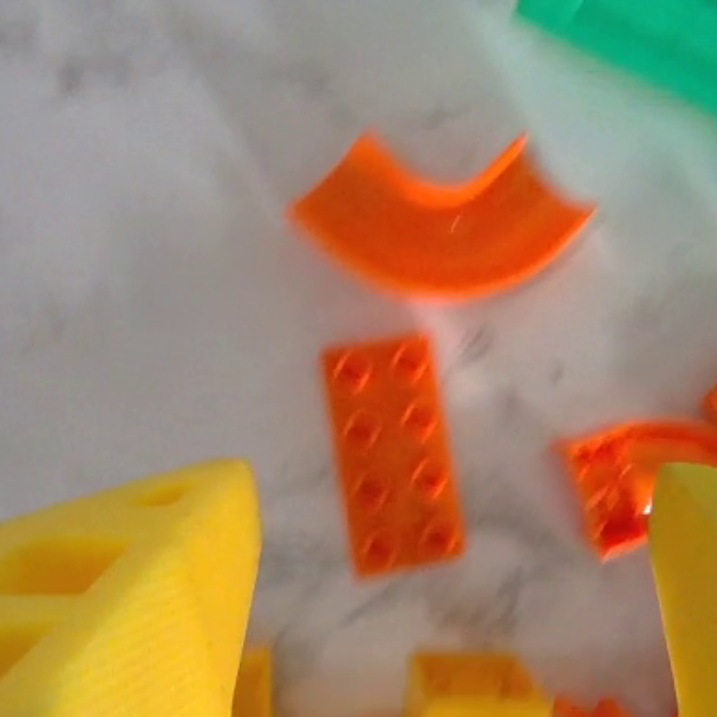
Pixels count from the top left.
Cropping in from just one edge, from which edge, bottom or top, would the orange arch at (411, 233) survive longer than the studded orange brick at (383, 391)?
bottom
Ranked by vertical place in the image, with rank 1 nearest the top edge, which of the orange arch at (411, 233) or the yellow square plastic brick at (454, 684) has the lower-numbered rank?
the orange arch
